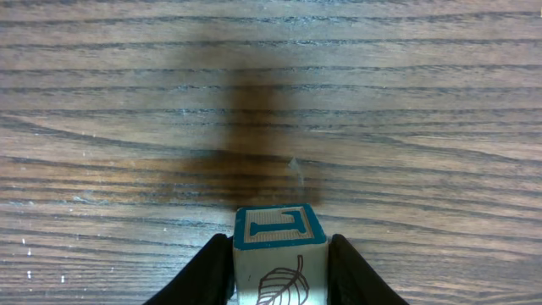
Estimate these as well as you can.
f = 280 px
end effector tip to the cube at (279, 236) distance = 1.3 cm
